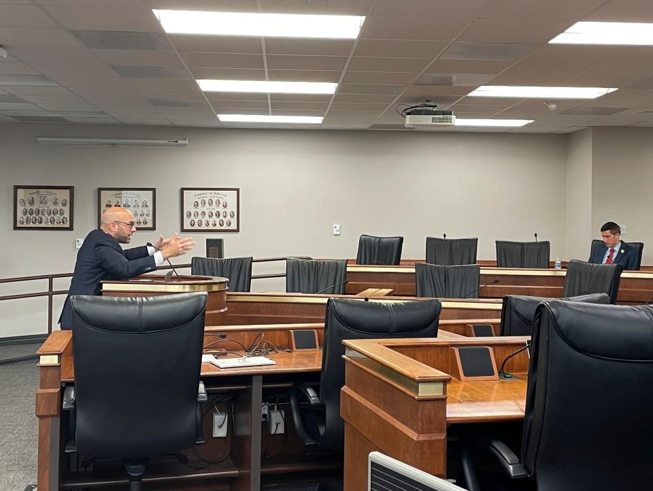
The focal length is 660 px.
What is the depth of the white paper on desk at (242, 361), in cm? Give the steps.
Edge pixels: (212, 364), (272, 359)
Physical size across the line of sight ≈ 29.3 cm
Apparent size = √((272 - 212)² + (364 - 359)²) = 60 px
Distance = focal length · physical size / apparent size = 660 · 29.3 / 60 = 322.3 cm
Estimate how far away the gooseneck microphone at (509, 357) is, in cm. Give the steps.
Edge pixels: (530, 341), (499, 375)
Physical size across the line of sight ≈ 19.5 cm
Apparent size = √((530 - 499)² + (375 - 341)²) = 46 px
Distance = focal length · physical size / apparent size = 660 · 19.5 / 46 = 279.8 cm
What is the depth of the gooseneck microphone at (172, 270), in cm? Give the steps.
Edge pixels: (149, 243), (171, 277)
Physical size across the line of sight ≈ 26.4 cm
Apparent size = √((171 - 149)² + (277 - 243)²) = 40 px
Distance = focal length · physical size / apparent size = 660 · 26.4 / 40 = 435.6 cm
